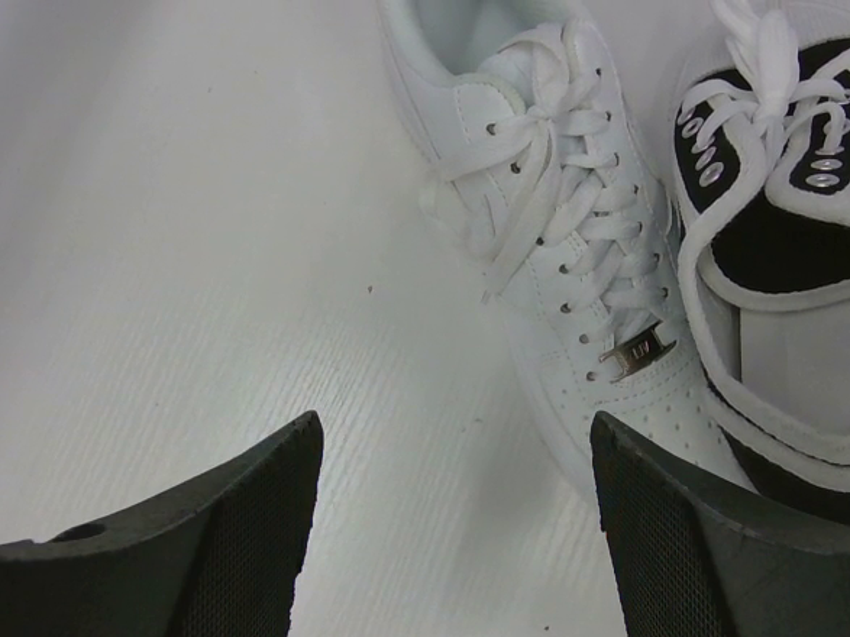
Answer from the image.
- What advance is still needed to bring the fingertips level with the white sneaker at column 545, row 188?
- 7.1 cm.
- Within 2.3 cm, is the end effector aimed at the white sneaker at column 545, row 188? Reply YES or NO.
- NO.
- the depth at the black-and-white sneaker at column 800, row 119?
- 19.8 cm.
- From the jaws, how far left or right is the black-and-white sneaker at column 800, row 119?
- Right: 12.3 cm.
